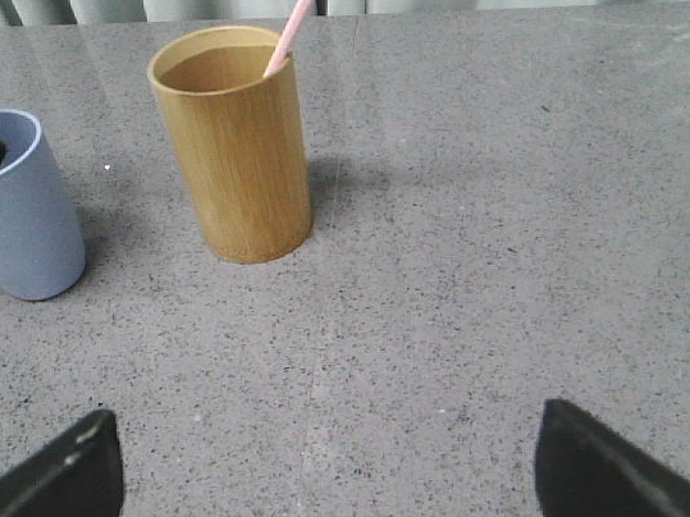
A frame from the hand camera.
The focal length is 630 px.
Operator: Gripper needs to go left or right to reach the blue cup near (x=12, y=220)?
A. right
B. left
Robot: B. left
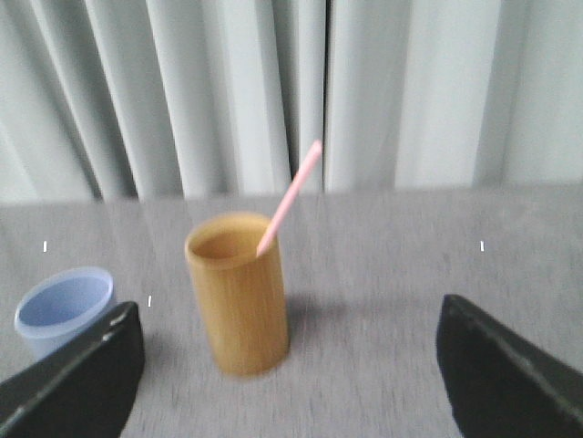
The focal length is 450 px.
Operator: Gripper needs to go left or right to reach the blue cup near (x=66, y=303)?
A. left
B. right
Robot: A. left
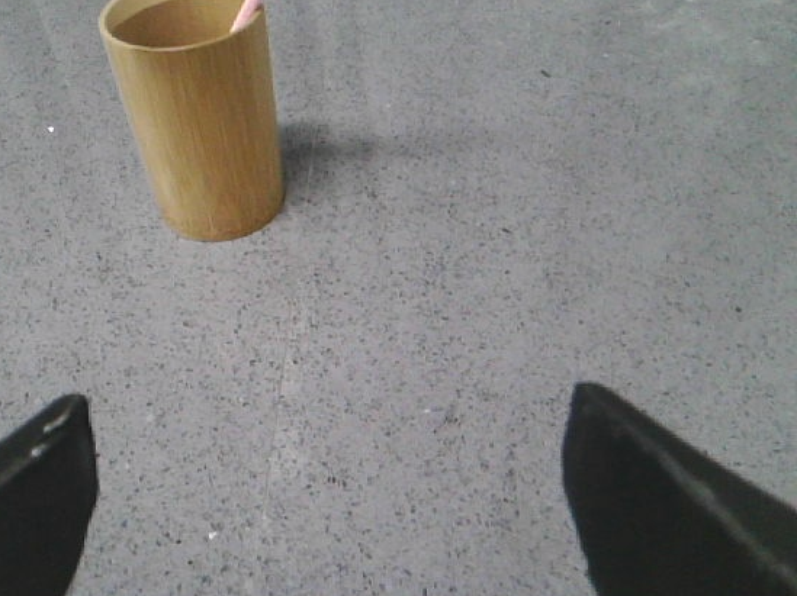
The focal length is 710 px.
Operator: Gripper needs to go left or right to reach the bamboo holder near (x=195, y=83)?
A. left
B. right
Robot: A. left
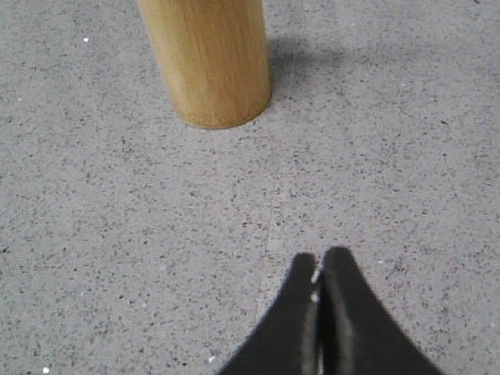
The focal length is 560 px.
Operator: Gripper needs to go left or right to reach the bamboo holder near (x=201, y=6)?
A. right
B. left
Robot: B. left
